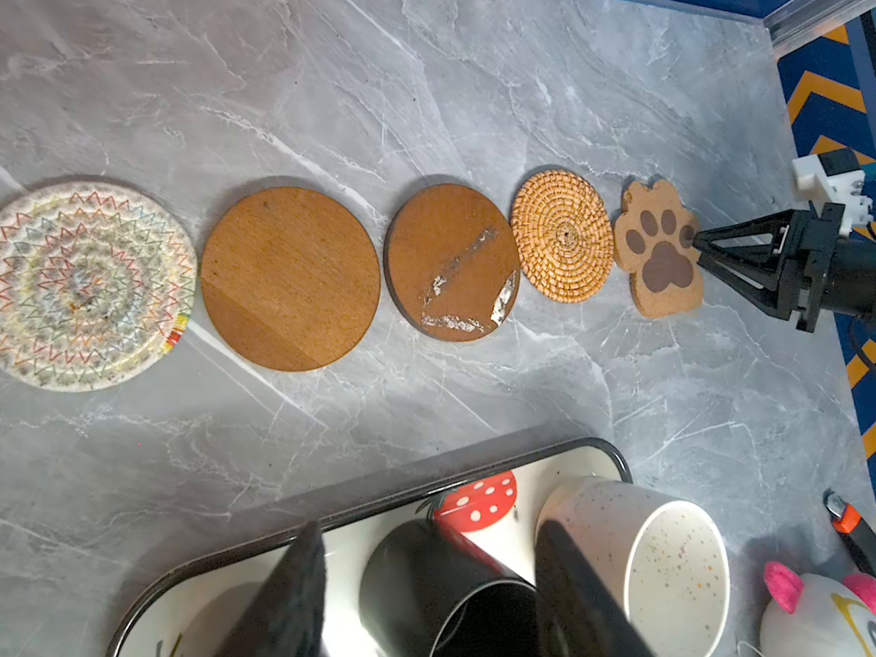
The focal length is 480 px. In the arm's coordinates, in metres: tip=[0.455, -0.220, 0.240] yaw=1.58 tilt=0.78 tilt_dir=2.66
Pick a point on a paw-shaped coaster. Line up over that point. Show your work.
Paw-shaped coaster: at (657, 247)
Spot straight below the gripper: (273, 439)
Error right in the image ≈ 0.331 m
Error up in the image ≈ 0.145 m
Image right, in the arm's axes = (cos(yaw), sin(yaw)) = (cos(1.58), sin(1.58)) = (-0.009, 1.000)
Image up, in the arm's axes = (-sin(yaw), cos(yaw)) = (-1.000, -0.009)
Move = error right × image right + error up × image up = 0.331 × (-0.009, 1.000) + 0.145 × (-1.000, -0.009) = (-0.148, 0.330) m
Target = tip + move = (0.455, -0.220) + (-0.148, 0.330) = (0.307, 0.110) m
Distance to move = √((-0.148)² + 0.330²) = 0.362 m
Already lined up (within 0.02 m)? 0.362 ≥ 0.02, so no
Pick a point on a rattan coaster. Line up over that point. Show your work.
Rattan coaster: at (561, 236)
Spot straight below the gripper: (273, 439)
Error right in the image ≈ 0.221 m
Error up in the image ≈ 0.143 m
Image right, in the arm's axes = (cos(yaw), sin(yaw)) = (cos(1.58), sin(1.58)) = (-0.009, 1.000)
Image up, in the arm's axes = (-sin(yaw), cos(yaw)) = (-1.000, -0.009)
Move = error right × image right + error up × image up = 0.221 × (-0.009, 1.000) + 0.143 × (-1.000, -0.009) = (-0.145, 0.220) m
Target = tip + move = (0.455, -0.220) + (-0.145, 0.220) = (0.310, 0.000) m
Distance to move = √((-0.145)² + 0.220²) = 0.263 m
Already lined up (within 0.02 m)? 0.263 ≥ 0.02, so no
